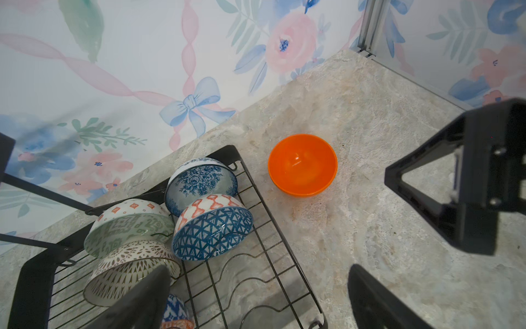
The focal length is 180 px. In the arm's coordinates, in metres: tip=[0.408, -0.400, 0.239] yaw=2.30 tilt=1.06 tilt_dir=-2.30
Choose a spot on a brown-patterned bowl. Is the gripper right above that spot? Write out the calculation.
Brown-patterned bowl: pixel (125, 271)
Going straight down, the gripper lands at: (287, 290)
Offset right in the image: about -0.249 m
Offset up in the image: about 0.028 m
Image right, in the arm's axes = (cos(yaw), sin(yaw)) = (cos(2.30), sin(2.30)) = (-0.666, 0.746)
Image up, in the arm's axes = (-sin(yaw), cos(yaw)) = (-0.746, -0.666)
Move = offset right * image right + offset up * image up = -0.249 * (-0.666, 0.746) + 0.028 * (-0.746, -0.666) = (0.145, -0.204) m
Target = tip + move = (0.408, -0.400) + (0.145, -0.204) = (0.553, -0.604) m
Length of the move = sqrt(0.145^2 + (-0.204)^2) = 0.250 m
Lined up (within 0.02 m)? 0.250 >= 0.02, so no
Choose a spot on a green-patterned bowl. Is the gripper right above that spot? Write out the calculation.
Green-patterned bowl: pixel (128, 230)
Going straight down, the gripper lands at: (287, 290)
Offset right in the image: about -0.216 m
Offset up in the image: about 0.071 m
Image right, in the arm's axes = (cos(yaw), sin(yaw)) = (cos(2.30), sin(2.30)) = (-0.666, 0.746)
Image up, in the arm's axes = (-sin(yaw), cos(yaw)) = (-0.746, -0.666)
Move = offset right * image right + offset up * image up = -0.216 * (-0.666, 0.746) + 0.071 * (-0.746, -0.666) = (0.091, -0.208) m
Target = tip + move = (0.408, -0.400) + (0.091, -0.208) = (0.499, -0.608) m
Length of the move = sqrt(0.091^2 + (-0.208)^2) = 0.227 m
Lined up (within 0.02 m)? 0.227 >= 0.02, so no
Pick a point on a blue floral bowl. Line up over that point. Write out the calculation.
Blue floral bowl: pixel (200, 179)
Going straight down, the gripper lands at: (287, 290)
Offset right in the image: about -0.143 m
Offset up in the image: about 0.170 m
Image right, in the arm's axes = (cos(yaw), sin(yaw)) = (cos(2.30), sin(2.30)) = (-0.666, 0.746)
Image up, in the arm's axes = (-sin(yaw), cos(yaw)) = (-0.746, -0.666)
Move = offset right * image right + offset up * image up = -0.143 * (-0.666, 0.746) + 0.170 * (-0.746, -0.666) = (-0.032, -0.220) m
Target = tip + move = (0.408, -0.400) + (-0.032, -0.220) = (0.376, -0.620) m
Length of the move = sqrt((-0.032)^2 + (-0.220)^2) = 0.222 m
Lined up before moving (within 0.02 m)? 0.222 >= 0.02, so no
